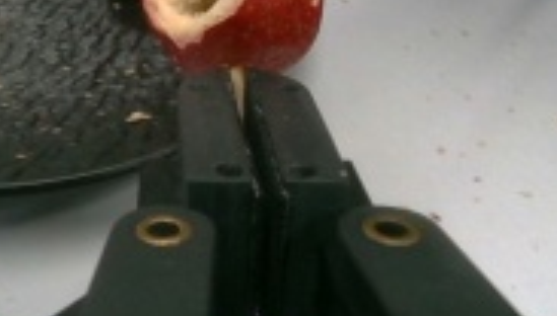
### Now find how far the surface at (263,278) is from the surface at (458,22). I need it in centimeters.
It's about 23.4 centimetres.

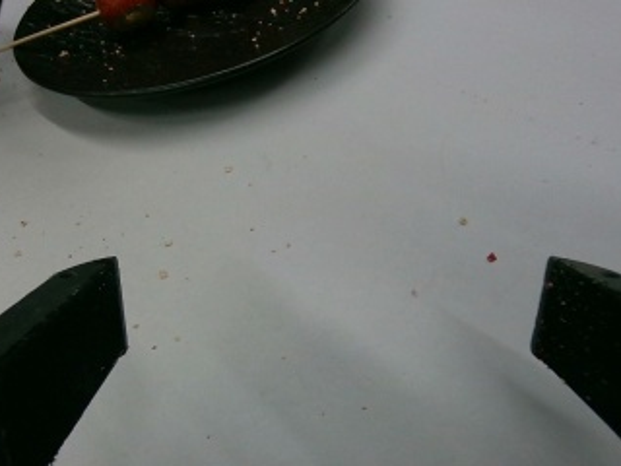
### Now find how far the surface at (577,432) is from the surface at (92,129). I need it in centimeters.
It's about 21.9 centimetres.

